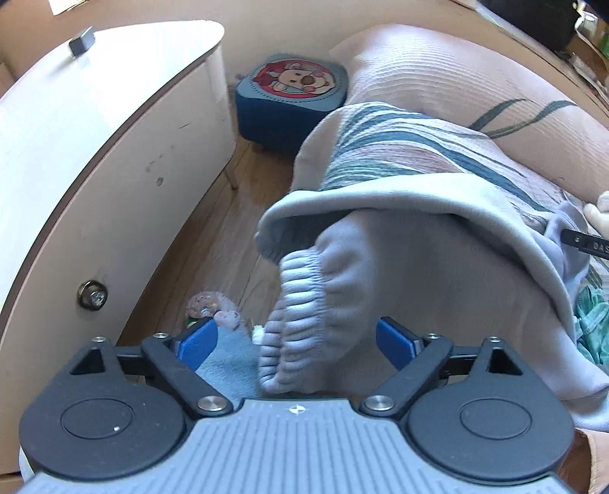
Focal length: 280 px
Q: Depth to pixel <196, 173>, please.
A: 0.436 meters.
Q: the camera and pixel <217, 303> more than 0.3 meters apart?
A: Yes.
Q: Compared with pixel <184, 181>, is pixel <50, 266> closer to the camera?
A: Yes.
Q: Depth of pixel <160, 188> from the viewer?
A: 0.360 meters.
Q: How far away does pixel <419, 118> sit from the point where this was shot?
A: 0.322 meters.
